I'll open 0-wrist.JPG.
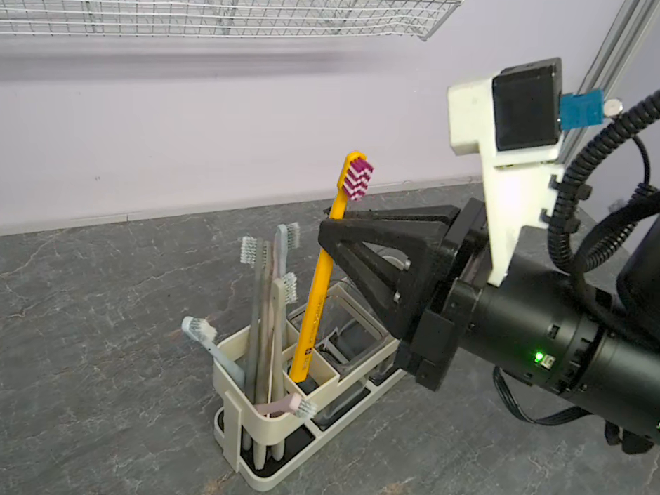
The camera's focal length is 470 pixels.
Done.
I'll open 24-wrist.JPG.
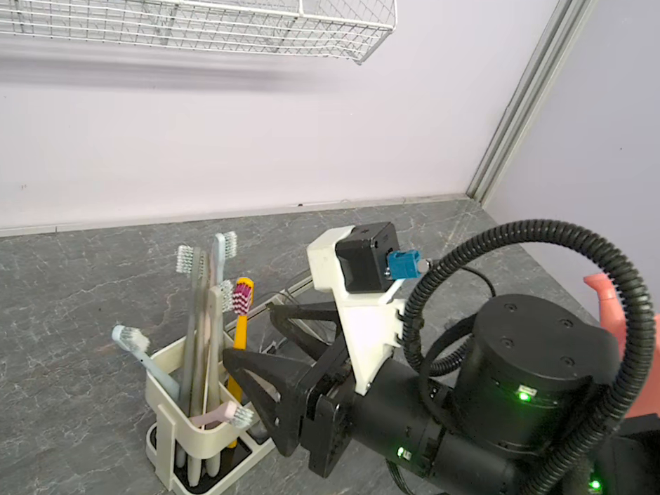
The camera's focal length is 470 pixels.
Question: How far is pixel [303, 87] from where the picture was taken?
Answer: The camera is 67.9 centimeters from pixel [303, 87].

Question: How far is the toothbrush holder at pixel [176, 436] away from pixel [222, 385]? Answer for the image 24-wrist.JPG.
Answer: 4.8 centimeters

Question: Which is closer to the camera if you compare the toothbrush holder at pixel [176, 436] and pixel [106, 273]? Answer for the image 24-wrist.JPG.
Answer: The toothbrush holder at pixel [176, 436] is in front.

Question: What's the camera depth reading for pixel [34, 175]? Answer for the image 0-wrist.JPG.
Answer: Maybe 56.9 centimeters.

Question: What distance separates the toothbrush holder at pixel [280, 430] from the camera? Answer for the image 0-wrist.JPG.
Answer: It's roughly 34.1 centimeters from the lens.

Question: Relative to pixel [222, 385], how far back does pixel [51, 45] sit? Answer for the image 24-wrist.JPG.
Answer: My estimate is 15.3 centimeters.

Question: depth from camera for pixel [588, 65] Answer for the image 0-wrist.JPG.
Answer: The camera is 82.6 centimeters from pixel [588, 65].

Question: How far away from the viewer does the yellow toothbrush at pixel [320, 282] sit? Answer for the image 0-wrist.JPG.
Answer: 31.4 centimeters, roughly.

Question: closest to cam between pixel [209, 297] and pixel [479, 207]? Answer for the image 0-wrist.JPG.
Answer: Pixel [479, 207] is closest.

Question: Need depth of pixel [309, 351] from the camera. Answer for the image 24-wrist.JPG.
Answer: I'd estimate 33.5 centimeters.

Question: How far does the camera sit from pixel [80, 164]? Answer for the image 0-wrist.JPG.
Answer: Roughly 58.5 centimeters from the viewpoint.

